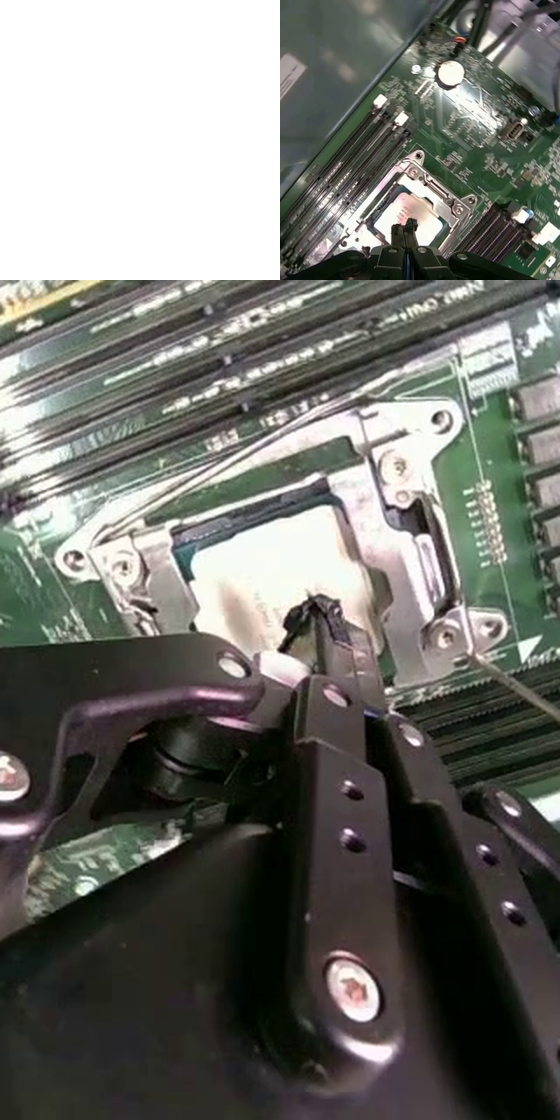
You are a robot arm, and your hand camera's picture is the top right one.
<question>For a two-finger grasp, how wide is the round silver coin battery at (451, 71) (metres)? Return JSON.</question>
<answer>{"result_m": 0.021}</answer>
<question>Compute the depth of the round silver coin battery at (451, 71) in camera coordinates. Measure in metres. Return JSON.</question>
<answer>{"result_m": 0.181}</answer>
